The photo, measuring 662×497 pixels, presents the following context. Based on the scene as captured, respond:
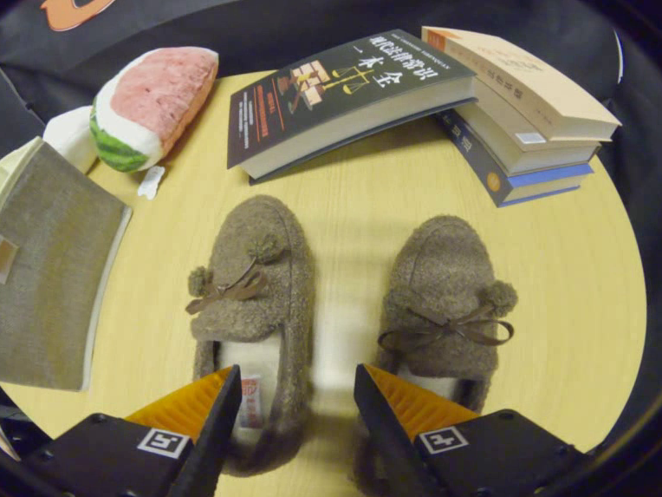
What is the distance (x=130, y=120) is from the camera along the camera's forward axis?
0.225m

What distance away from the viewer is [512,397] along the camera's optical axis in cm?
15.3

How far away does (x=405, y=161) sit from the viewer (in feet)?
0.928

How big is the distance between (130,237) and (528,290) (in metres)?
0.420

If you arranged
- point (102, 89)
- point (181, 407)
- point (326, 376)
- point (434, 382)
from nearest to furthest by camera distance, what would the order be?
point (181, 407)
point (434, 382)
point (326, 376)
point (102, 89)

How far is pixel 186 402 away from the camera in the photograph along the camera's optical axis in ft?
0.285

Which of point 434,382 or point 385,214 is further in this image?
point 385,214

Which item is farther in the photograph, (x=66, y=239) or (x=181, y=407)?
(x=66, y=239)

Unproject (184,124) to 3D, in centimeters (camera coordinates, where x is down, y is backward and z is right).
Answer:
(-19.3, -30.3, -19.2)

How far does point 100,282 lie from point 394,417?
1.082 feet

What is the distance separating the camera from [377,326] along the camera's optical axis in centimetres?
19.9

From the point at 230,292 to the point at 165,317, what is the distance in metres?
0.120

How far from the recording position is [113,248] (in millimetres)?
259

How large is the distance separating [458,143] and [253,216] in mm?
255

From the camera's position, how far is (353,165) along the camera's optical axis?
0.933 feet

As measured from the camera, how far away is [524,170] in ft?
0.687

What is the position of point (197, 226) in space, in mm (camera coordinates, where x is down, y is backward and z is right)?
(-25, -259, -134)
